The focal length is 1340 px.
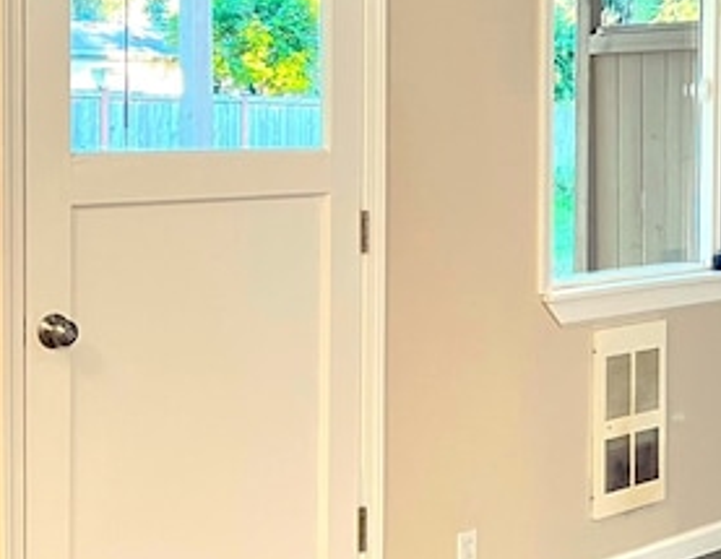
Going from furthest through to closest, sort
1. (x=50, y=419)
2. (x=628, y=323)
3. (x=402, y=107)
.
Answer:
1. (x=628, y=323)
2. (x=402, y=107)
3. (x=50, y=419)

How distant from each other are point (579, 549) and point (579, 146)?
3.77ft

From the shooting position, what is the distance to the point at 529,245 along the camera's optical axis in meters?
3.59

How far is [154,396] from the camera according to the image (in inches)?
115

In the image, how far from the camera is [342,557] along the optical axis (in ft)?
10.8

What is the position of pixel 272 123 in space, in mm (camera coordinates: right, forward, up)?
(-200, 3027, 354)

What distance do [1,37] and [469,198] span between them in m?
1.33

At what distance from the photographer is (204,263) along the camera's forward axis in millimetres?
2956

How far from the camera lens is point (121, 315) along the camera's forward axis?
283 centimetres

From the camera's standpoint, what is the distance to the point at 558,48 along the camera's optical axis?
147 inches

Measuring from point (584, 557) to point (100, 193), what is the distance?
1.88 meters

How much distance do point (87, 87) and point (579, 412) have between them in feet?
5.77

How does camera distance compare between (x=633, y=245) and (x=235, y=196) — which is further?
(x=633, y=245)

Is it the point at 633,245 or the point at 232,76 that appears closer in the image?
the point at 232,76

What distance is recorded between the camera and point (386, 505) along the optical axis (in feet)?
11.0

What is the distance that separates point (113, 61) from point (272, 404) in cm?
87

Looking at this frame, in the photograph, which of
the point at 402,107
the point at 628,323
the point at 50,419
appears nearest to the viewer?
the point at 50,419

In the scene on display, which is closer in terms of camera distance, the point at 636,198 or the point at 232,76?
the point at 232,76

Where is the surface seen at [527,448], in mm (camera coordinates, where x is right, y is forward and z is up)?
(450, 3661, -452)

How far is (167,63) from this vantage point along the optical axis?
2.84 metres

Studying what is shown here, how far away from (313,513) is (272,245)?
2.14 ft

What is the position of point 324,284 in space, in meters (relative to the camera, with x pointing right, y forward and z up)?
(-0.08, 3.17, -0.01)

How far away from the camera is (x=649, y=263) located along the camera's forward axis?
4.15 metres
